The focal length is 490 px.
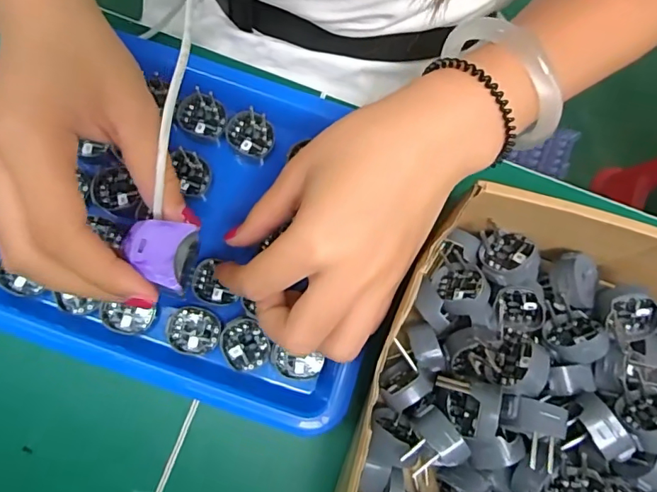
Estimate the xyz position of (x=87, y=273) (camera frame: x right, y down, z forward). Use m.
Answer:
(-0.086, 0.010, 0.171)

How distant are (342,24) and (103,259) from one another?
0.191 meters

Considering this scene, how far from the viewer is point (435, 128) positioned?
20.2 cm

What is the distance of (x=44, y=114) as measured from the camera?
0.543 feet

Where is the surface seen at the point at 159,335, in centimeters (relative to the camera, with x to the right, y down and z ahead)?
(-9.3, 4.9, 26.7)

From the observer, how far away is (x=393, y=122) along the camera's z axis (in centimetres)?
20.0

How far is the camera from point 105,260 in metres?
0.173

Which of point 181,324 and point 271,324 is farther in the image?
point 181,324

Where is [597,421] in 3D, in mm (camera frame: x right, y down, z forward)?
(118, 77, 224)

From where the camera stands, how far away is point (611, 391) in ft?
0.822

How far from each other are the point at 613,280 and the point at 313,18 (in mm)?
220

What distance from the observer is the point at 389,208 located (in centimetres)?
19.8

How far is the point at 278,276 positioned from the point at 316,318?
0.94 inches

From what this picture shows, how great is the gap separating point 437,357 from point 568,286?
0.252 ft

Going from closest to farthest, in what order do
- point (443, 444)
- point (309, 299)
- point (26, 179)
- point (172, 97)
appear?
point (26, 179)
point (172, 97)
point (309, 299)
point (443, 444)

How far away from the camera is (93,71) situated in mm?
180

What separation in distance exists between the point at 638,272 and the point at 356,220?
16.1cm

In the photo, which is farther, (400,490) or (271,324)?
(400,490)

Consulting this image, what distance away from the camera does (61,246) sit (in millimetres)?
164

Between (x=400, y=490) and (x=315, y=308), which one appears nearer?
(x=315, y=308)

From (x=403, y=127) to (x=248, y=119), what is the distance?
0.119 m

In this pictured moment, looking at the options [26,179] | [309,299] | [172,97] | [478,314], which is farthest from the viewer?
[478,314]

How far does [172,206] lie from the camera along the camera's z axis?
0.665 ft
